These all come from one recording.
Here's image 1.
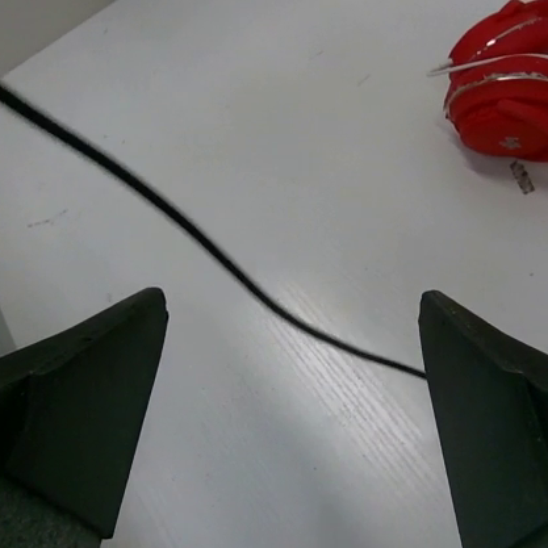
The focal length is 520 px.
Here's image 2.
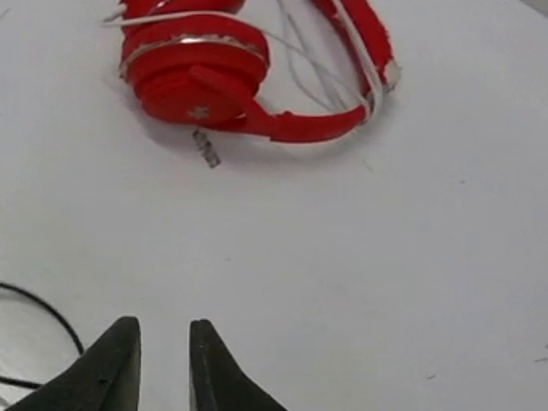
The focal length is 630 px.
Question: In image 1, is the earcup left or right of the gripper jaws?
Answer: right

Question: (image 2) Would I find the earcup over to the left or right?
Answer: left

